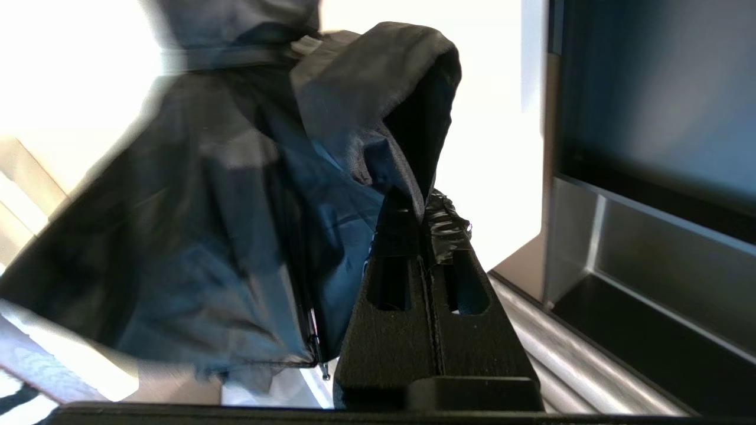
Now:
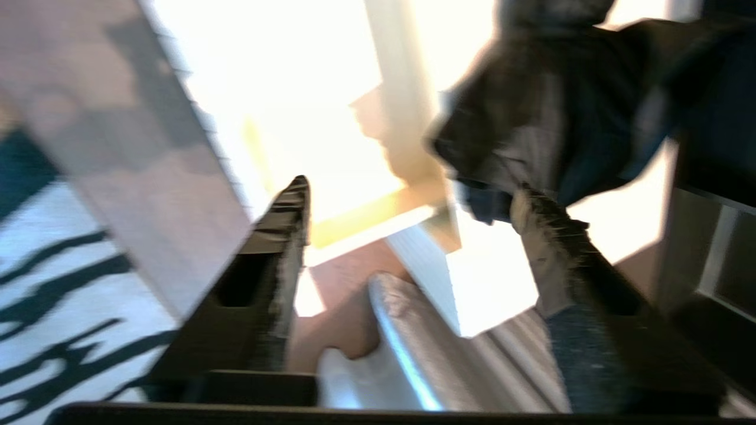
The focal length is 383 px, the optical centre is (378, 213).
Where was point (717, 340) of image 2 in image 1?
[603, 315]
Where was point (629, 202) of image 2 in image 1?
[509, 196]
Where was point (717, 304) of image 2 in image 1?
[602, 278]
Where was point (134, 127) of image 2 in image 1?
out of view
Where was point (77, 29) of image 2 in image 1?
out of view
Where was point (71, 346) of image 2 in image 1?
out of view
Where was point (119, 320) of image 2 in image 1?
out of view
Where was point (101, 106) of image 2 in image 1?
out of view
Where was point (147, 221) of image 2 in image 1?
out of view
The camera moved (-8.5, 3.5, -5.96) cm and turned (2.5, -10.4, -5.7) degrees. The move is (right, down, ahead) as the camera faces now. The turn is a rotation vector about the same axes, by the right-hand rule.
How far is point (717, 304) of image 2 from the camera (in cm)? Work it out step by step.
In image 1: (602, 278)
Lens distortion: small
Corrected for the turn = (602, 278) rotated by (-2.5, 10.4, 5.7) degrees = (701, 335)
Shift in y = 335 − 304 = 31 px
Pixels from centre = 335 − 213 = 122 px
Depth = (focal length × move down − pixels from centre × move ahead) ÷ shift = (383 × 3.5 − 122 × (-5.96)) ÷ 31 = (1340.5 − (-727.12)) ÷ 31 = 2067.62 ÷ 31 = 66.7 cm
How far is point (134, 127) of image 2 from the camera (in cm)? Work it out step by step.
In image 1: out of view, so can't triangulate
Depth ≈ 60.6 cm
